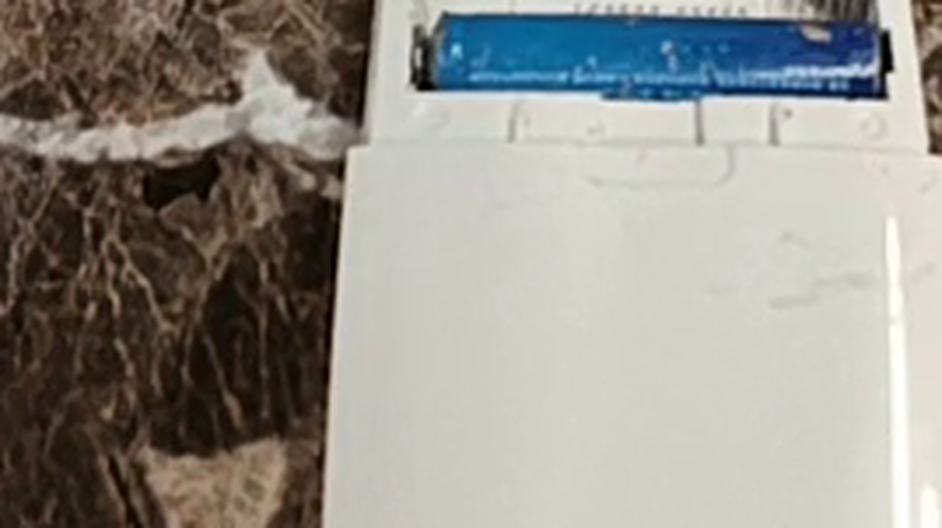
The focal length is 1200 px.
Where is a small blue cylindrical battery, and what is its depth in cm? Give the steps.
Position in the image: (478, 50)
Opposite edges: (432, 52), (884, 65)
Span in pixels = sqrt((884 - 432)^2 + (65 - 52)^2) = 452 px
Real span ≈ 4.2 cm
Distance = focal length * real span / span in pixels = 1200 * 4.2 / 452 = 11.2 cm
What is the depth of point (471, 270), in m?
0.100
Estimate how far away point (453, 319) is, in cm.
9.8
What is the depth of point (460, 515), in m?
0.093
